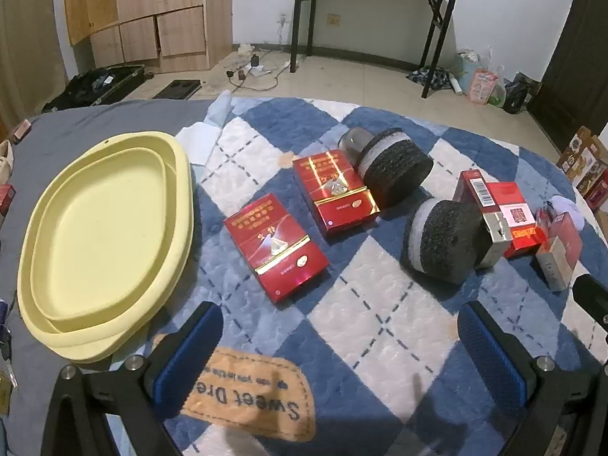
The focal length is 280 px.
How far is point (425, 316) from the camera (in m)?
0.235
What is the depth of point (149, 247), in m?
0.241
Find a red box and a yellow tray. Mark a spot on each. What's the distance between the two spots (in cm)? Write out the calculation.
Red box: at (282, 255), depth ≈ 22.9 cm
Yellow tray: at (121, 325), depth ≈ 16.6 cm
Difference in the image plane ≈ 14.2 cm
Depth difference = 22.9 - 16.6 = 6.3 cm
Distance = sqrt(difference in the image plane^2 + depth difference^2) = sqrt(14.2^2 + 6.3^2) = 15.5 cm
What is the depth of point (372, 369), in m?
0.207
